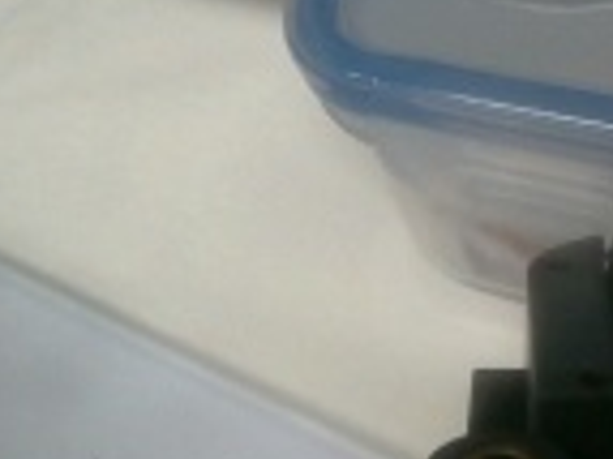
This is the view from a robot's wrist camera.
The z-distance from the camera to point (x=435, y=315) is 15.0 cm.
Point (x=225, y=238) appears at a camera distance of 17.6 cm.
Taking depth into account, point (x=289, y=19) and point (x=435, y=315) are 5.2 cm apart.
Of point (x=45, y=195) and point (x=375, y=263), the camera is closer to point (x=375, y=263).
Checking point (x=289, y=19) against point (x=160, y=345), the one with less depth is point (x=289, y=19).
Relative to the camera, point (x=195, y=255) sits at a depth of 17.6 cm.
